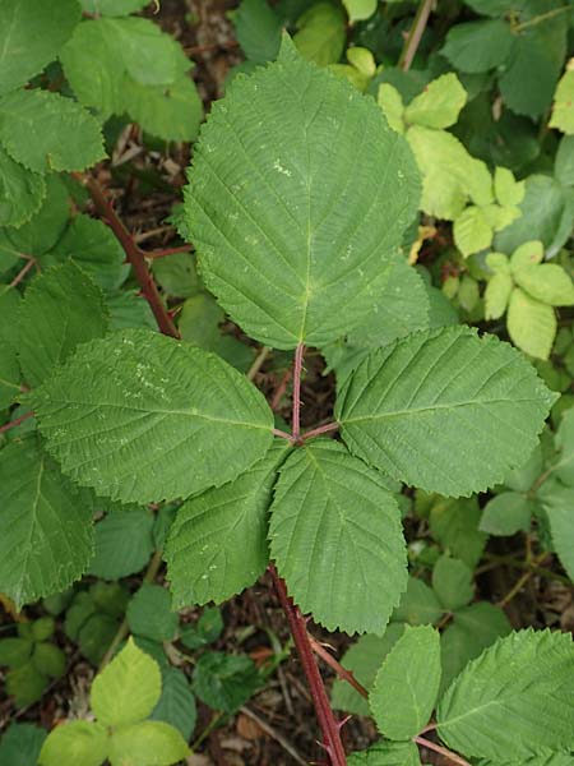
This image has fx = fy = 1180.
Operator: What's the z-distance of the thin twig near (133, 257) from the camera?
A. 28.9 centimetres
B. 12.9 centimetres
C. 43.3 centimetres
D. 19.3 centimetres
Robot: C
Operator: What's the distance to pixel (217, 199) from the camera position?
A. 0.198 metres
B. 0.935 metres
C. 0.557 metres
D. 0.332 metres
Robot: D
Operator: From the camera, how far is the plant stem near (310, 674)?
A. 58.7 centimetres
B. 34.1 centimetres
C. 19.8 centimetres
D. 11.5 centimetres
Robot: B
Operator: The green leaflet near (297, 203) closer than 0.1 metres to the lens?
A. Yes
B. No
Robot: B
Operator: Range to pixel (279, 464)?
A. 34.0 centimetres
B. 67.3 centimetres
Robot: A
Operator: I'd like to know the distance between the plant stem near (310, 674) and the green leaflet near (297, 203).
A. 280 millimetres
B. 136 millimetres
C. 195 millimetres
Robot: B
